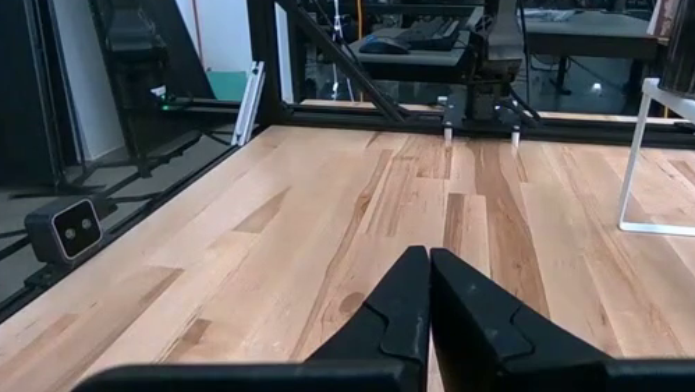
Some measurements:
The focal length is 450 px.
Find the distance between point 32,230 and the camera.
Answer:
403 mm.
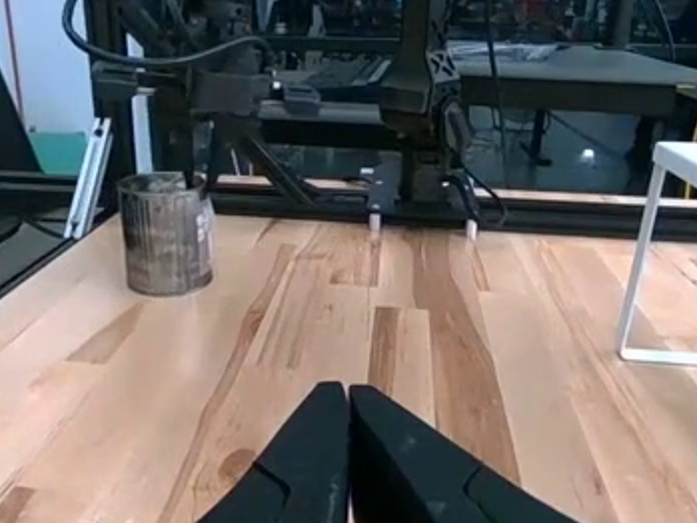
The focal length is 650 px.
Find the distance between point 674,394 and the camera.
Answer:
446 mm.
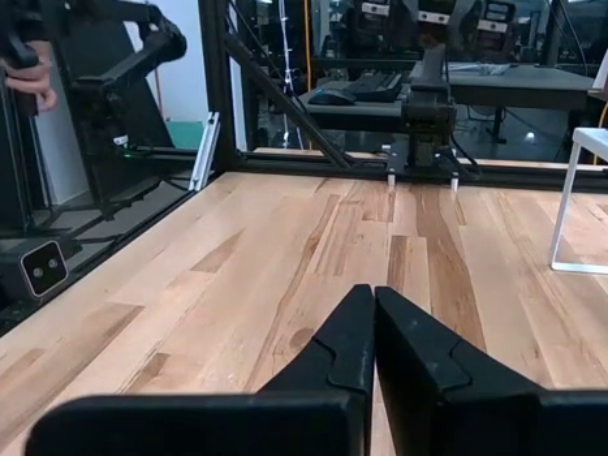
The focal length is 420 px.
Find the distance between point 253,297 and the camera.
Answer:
419 mm.
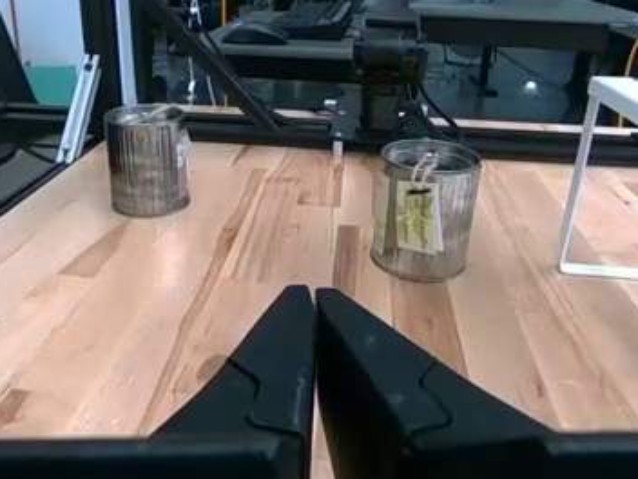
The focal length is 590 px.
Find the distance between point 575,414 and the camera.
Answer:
348 mm.
